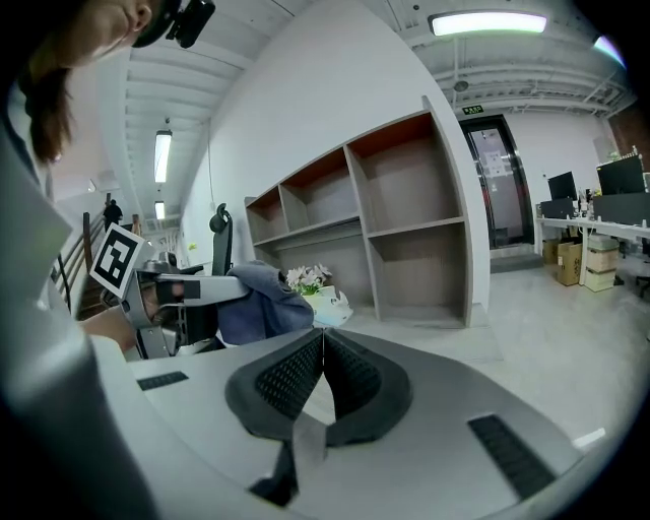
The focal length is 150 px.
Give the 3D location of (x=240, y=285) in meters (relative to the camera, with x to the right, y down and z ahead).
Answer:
(-0.100, 0.035, 0.163)

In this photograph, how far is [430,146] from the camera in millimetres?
356

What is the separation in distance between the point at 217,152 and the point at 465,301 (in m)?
2.044

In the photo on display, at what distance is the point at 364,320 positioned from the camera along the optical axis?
474 millimetres

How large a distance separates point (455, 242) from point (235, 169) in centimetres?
141.3

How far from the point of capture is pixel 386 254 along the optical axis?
0.514 meters

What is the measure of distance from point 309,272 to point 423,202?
49.6 cm

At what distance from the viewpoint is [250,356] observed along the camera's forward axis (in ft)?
0.215

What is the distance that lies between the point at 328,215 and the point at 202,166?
2070 millimetres

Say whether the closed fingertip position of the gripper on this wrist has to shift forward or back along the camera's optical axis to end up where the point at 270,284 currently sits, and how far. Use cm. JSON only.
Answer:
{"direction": "forward", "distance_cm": 4.7}

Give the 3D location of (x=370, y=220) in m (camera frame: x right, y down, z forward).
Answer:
(0.133, -0.105, 0.446)

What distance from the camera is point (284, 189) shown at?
0.583m

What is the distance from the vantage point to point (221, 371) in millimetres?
50

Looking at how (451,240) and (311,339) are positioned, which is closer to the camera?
(311,339)

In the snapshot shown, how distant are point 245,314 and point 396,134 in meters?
0.541

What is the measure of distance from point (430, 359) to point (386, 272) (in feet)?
1.617

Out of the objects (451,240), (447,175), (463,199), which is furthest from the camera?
(451,240)

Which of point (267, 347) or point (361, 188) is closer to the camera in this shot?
point (267, 347)

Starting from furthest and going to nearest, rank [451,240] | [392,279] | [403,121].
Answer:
[392,279], [451,240], [403,121]

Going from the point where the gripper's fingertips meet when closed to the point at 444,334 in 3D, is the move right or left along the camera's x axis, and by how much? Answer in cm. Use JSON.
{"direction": "right", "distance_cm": 30.2}

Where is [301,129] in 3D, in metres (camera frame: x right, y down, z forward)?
(-0.119, -0.600, 0.604)

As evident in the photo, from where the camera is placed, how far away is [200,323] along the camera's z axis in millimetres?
160

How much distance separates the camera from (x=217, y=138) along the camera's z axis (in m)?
1.157

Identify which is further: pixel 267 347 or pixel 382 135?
pixel 382 135

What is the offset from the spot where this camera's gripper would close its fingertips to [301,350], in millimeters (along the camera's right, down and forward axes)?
(-8, 2, -26)

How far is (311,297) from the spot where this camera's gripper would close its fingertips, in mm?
490

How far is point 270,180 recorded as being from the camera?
782 millimetres
